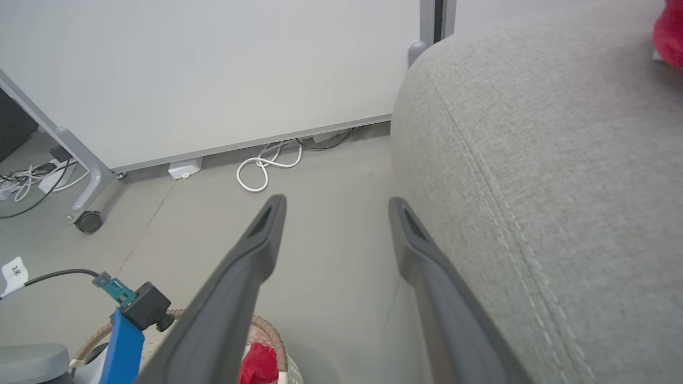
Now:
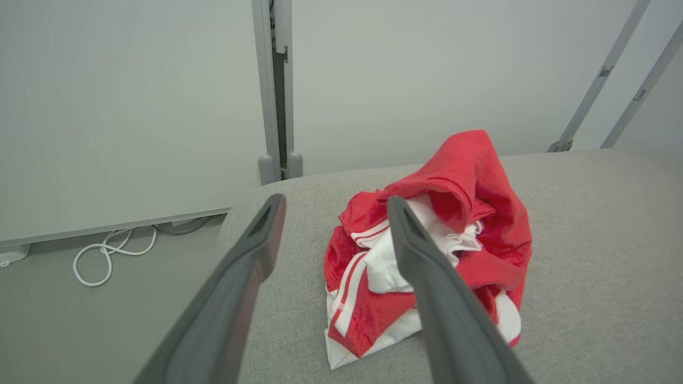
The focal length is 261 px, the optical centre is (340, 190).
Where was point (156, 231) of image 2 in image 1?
[301, 146]
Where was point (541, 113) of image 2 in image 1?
out of view
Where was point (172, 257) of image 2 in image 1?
[318, 169]
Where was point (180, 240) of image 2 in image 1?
[324, 154]
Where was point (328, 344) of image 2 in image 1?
out of view
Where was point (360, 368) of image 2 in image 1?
out of view
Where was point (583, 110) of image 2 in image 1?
out of view
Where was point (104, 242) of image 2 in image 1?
[259, 156]
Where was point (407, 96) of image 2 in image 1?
out of view
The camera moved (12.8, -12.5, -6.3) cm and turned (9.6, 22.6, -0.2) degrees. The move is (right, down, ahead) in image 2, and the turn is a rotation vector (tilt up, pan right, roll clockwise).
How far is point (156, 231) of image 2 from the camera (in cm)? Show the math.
In image 1: (301, 146)
Lens distortion: small
With the camera's turn undone = (301, 146) rotated by (-9.6, -22.6, 0.2) degrees = (184, 187)
Parallax in y = 187 − 231 = -44 px
Pixels from centre = 187 − 190 = -3 px
Depth = (focal length × move down − pixels from centre × move ahead) ÷ parallax = (261 × (-12.5) − (-3) × (-6.3)) ÷ (-44) = (-3262.5 − 18.9) ÷ (-44) = -3281.4 ÷ (-44) = 74.6 cm
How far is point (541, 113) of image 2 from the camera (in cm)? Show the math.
In image 1: out of view, so can't triangulate
Depth by eye ≈ 86.8 cm
